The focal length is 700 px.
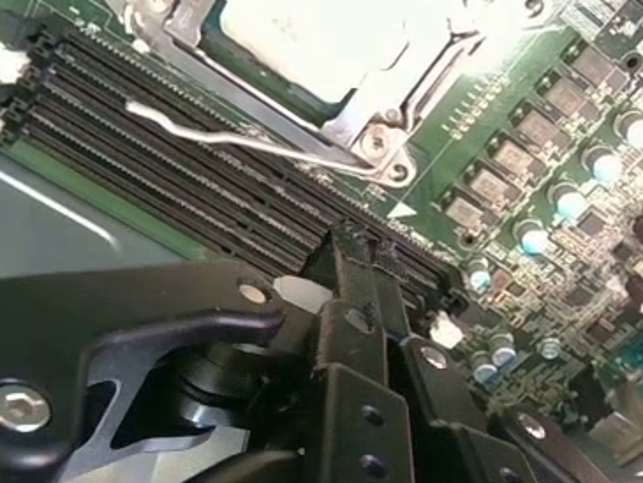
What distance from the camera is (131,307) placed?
92 millimetres

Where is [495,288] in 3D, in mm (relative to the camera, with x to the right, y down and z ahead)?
(56, 15, 227)

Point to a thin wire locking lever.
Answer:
[243,140]

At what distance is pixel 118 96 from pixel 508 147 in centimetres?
10.9

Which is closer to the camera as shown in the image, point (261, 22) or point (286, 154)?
point (261, 22)

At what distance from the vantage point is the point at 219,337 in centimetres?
10.2

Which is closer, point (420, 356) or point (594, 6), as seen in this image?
point (420, 356)

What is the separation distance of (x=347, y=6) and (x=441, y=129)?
4.5 cm

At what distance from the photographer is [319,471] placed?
7.6 cm

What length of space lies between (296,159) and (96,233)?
0.07m

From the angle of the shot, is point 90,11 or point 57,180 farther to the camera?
point 57,180

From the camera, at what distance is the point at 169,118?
20.1 centimetres

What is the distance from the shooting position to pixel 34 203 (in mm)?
207

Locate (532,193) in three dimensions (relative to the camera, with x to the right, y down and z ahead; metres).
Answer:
(0.063, -0.014, 0.212)

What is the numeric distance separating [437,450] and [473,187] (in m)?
0.12

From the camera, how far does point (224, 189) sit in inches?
8.33

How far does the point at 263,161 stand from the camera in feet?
0.68

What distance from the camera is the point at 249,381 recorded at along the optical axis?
10.8cm
